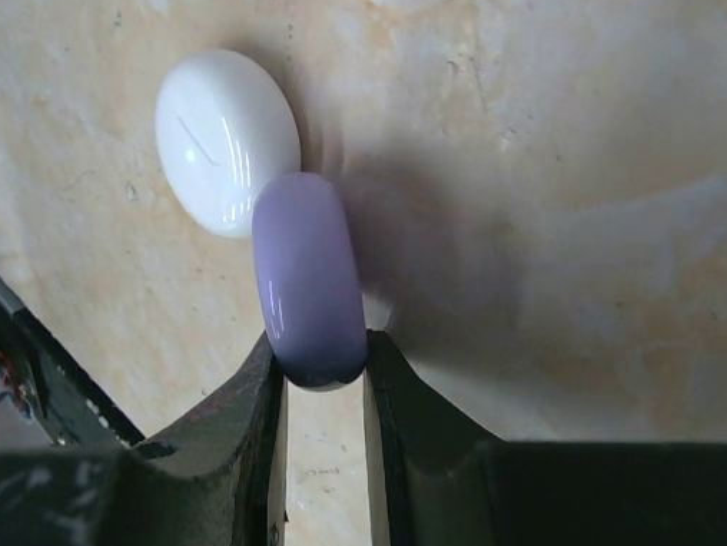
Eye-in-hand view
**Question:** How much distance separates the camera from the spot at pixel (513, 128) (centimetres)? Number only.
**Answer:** 10.5

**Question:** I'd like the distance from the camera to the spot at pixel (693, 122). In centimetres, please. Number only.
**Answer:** 8.5

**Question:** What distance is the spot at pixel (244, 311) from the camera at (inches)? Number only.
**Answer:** 7.7

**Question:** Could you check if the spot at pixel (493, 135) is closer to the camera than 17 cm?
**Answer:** yep

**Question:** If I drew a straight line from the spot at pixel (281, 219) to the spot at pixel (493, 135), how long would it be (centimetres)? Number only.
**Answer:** 4.5

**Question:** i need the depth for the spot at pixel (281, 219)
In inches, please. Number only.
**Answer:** 4.5

